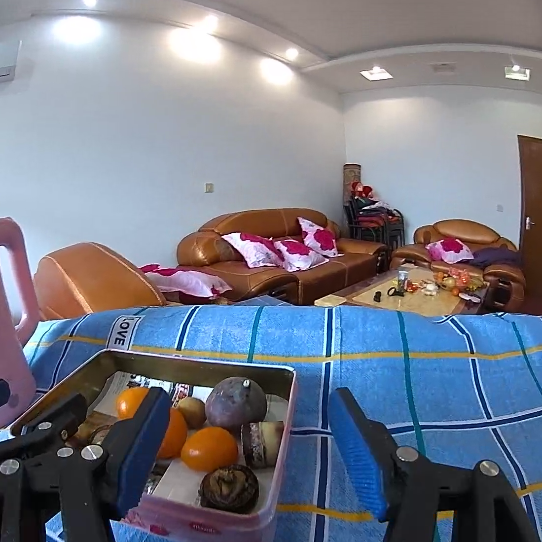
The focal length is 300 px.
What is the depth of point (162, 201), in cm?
233.0
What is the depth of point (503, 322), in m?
0.264
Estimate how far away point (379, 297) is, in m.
1.521
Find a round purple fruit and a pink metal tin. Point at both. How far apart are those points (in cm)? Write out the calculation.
Round purple fruit: pixel (236, 406), depth ~ 22.0 cm
Pink metal tin: pixel (224, 533), depth ~ 12.6 cm
Difference in the image plane ~ 4.4 cm
Depth difference = 22.0 - 12.6 = 9.4 cm
Total distance = sqrt(difference in the image plane**2 + depth difference**2) = sqrt(4.4**2 + 9.4**2) = 10.4 cm
